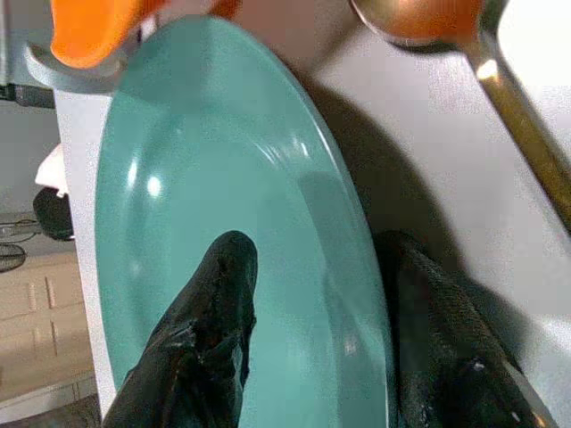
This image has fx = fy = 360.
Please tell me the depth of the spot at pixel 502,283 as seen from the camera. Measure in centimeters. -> 8.0 centimeters
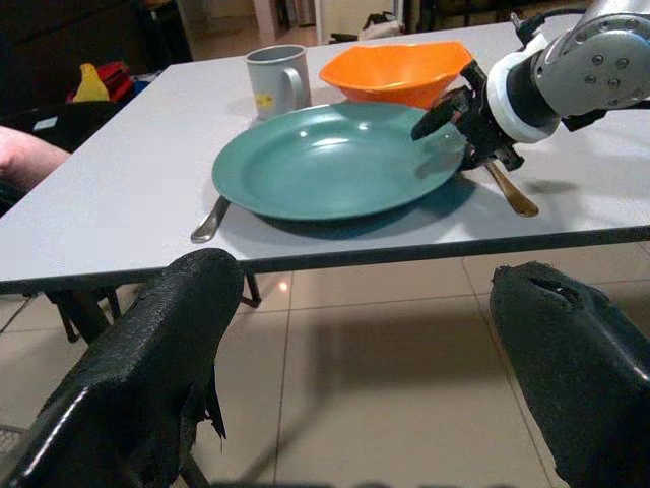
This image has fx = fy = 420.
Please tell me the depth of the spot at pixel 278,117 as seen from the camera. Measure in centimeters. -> 47.0 centimeters
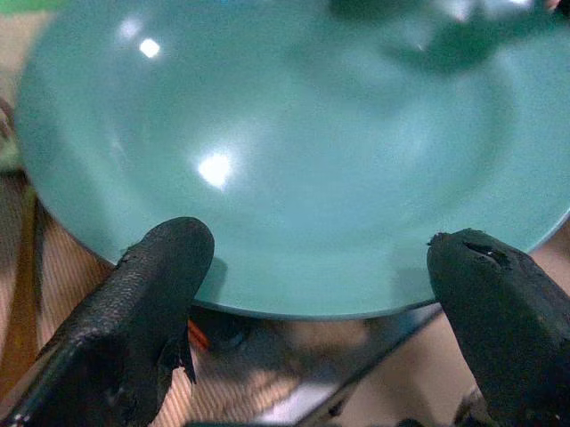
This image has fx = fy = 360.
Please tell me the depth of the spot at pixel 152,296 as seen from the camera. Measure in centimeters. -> 6.8 centimeters
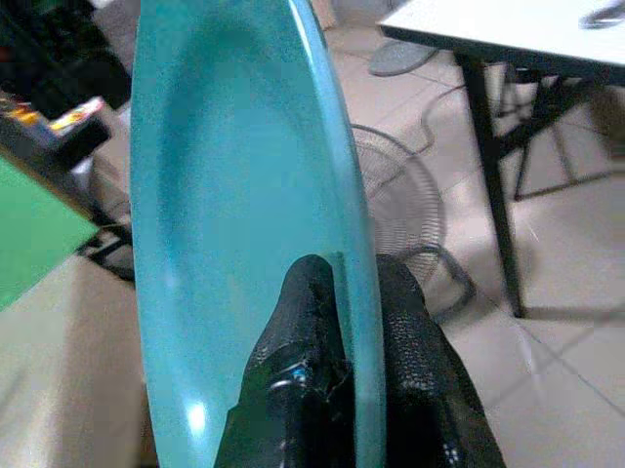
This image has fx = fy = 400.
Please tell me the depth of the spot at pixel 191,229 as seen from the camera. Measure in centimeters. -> 18.2 centimeters
